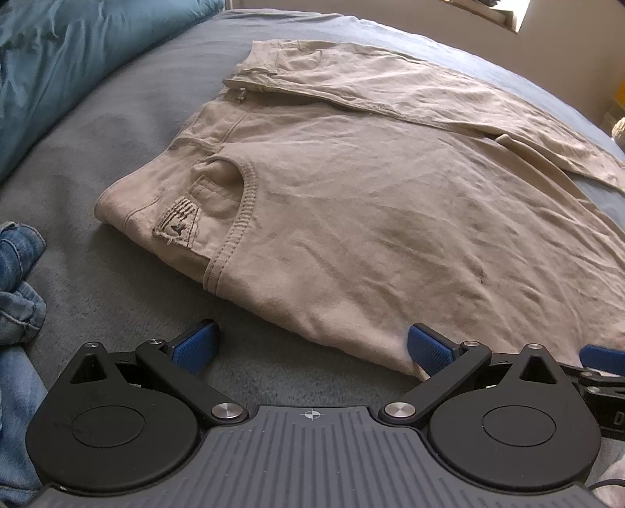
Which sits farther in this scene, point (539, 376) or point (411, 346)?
point (411, 346)

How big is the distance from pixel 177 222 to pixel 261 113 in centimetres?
13.7

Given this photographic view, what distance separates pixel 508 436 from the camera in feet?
0.14

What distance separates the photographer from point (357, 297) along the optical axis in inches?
5.46

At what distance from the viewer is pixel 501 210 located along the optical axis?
187 mm

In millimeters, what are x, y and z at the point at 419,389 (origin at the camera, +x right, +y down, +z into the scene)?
(28, 36, 67)

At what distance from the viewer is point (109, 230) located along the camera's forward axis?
0.509 feet

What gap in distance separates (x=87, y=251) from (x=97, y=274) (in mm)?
23

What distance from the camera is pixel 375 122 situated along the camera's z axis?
22.5cm

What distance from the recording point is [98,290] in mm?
134

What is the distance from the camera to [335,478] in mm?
40

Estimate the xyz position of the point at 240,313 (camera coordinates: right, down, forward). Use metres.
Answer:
(-0.036, 0.030, 0.138)

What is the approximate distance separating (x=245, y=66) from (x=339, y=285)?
285 mm

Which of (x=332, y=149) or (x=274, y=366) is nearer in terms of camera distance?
(x=274, y=366)

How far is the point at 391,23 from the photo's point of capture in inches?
39.77

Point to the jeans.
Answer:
(17,281)

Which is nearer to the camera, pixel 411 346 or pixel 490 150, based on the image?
pixel 411 346
